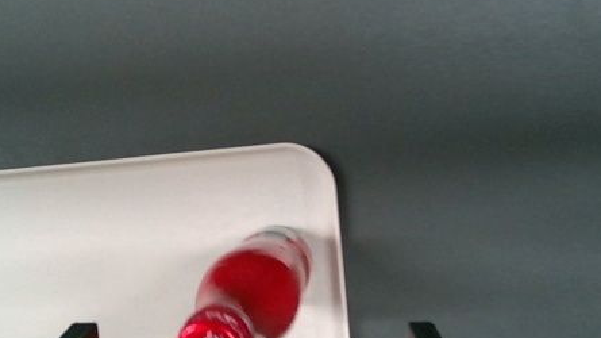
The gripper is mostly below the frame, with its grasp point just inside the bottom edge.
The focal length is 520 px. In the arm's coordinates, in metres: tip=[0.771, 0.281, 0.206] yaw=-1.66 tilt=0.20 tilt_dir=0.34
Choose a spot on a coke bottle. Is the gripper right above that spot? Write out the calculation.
Coke bottle: at (249, 302)
Going straight down, the gripper lands at: (279, 273)
Error right in the picture ~ -0.010 m
Error up in the picture ~ -0.008 m
Picture right, in the arm's axes = (cos(yaw), sin(yaw)) = (cos(-1.66), sin(-1.66)) = (-0.089, -0.996)
Picture up, in the arm's axes = (-sin(yaw), cos(yaw)) = (0.996, -0.089)
Move = error right * picture right + error up * picture up = -0.010 * (-0.089, -0.996) + (-0.008) * (0.996, -0.089) = (-0.007, 0.011) m
Goal = tip + move = (0.771, 0.281) + (-0.007, 0.011) = (0.764, 0.292) m
Length of the move = sqrt((-0.007)**2 + 0.011**2) = 0.013 m
Lined up (within 0.02 m)? 0.013 < 0.02, so yes
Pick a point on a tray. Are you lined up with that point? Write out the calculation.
Tray: at (6, 276)
Going straight down, the gripper lands at: (279, 273)
Error right in the picture ~ -0.216 m
Error up in the picture ~ -0.023 m
Picture right, in the arm's axes = (cos(yaw), sin(yaw)) = (cos(-1.66), sin(-1.66)) = (-0.089, -0.996)
Picture up, in the arm's axes = (-sin(yaw), cos(yaw)) = (0.996, -0.089)
Move = error right * picture right + error up * picture up = -0.216 * (-0.089, -0.996) + (-0.023) * (0.996, -0.089) = (-0.004, 0.217) m
Goal = tip + move = (0.771, 0.281) + (-0.004, 0.217) = (0.767, 0.498) m
Length of the move = sqrt((-0.004)**2 + 0.217**2) = 0.217 m
Lined up (within 0.02 m)? 0.217 >= 0.02, so no
